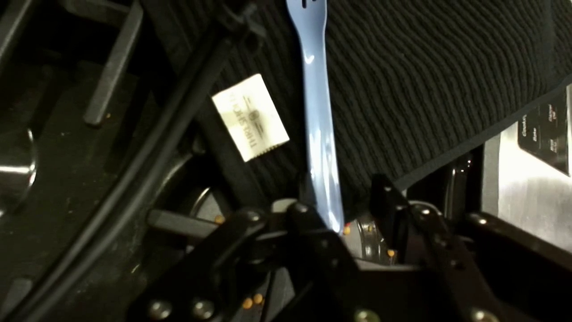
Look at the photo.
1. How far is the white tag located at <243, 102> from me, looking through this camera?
roughly 17.9 cm
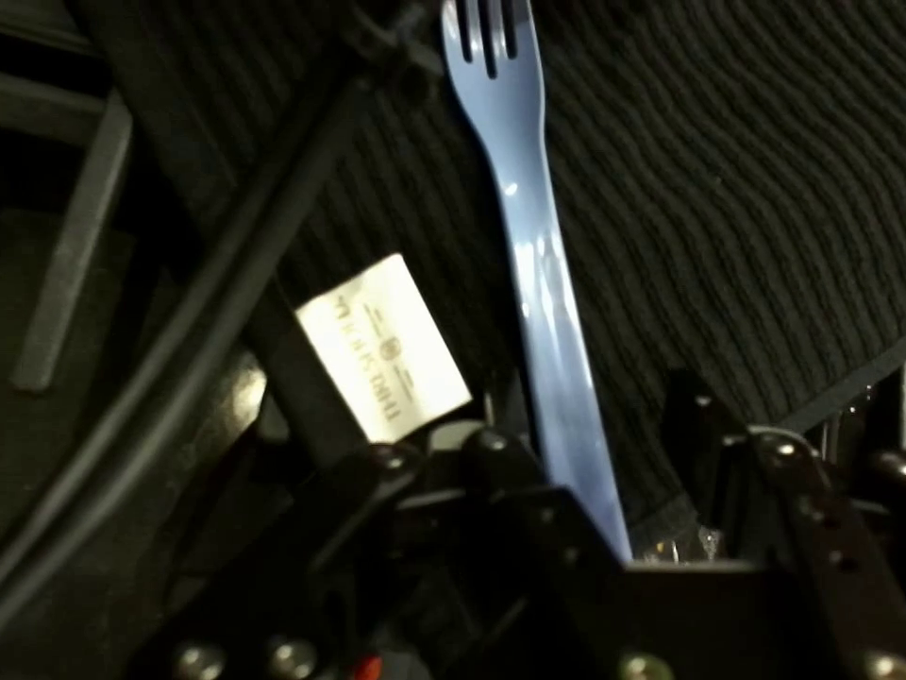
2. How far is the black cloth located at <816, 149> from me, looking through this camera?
roughly 20.2 cm
